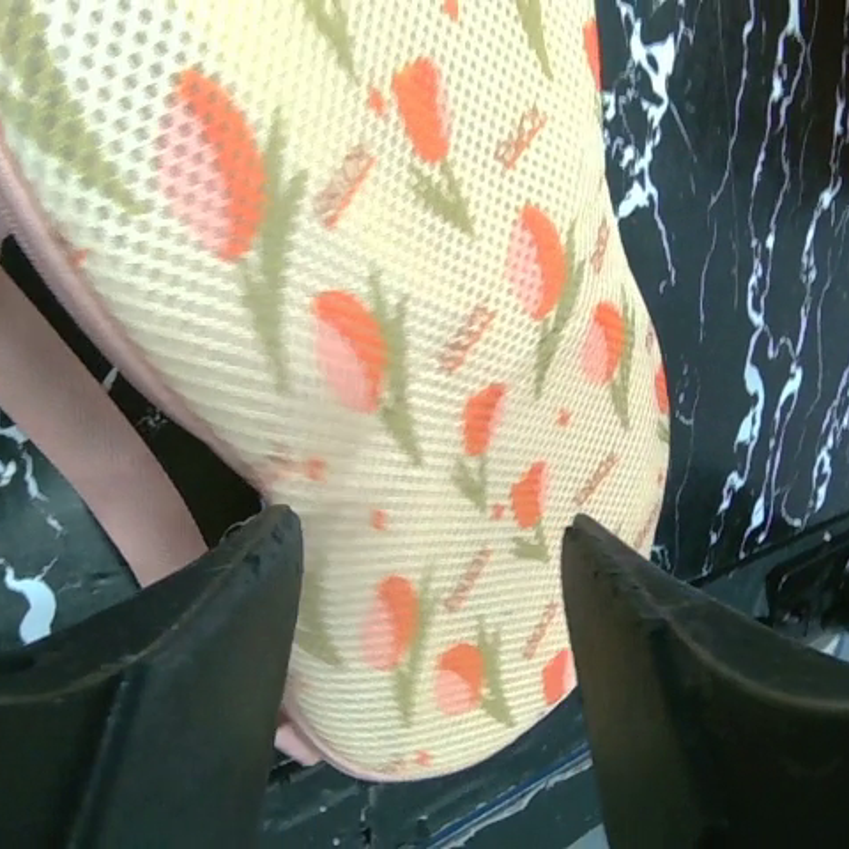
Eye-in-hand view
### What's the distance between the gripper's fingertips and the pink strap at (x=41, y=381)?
10.1 cm.

